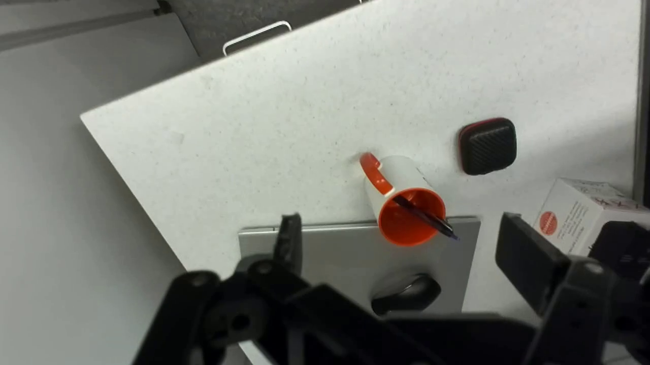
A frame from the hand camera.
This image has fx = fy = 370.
Of the two, the surface at (525, 258) and the surface at (597, 230), which is closest to the camera? the surface at (525, 258)
Depth of the surface at (200, 23) minus depth of the surface at (313, 137) (inches)? 33.5 in
What's the z-distance of the cup at pixel (403, 172) from the camera (inches)? 18.4 in
Tell me how far into the scene the surface at (322, 306) sits, measured from the camera. Use inches. 3.6 in
What's the distance to the surface at (533, 123) from the camera position (inches)? 20.0 in
Give the depth of the surface at (534, 285) relative to the camera. Use inches. 5.2 in
Now find how far the cup at pixel (403, 172) is from the surface at (313, 137). Use inches. 5.0 in
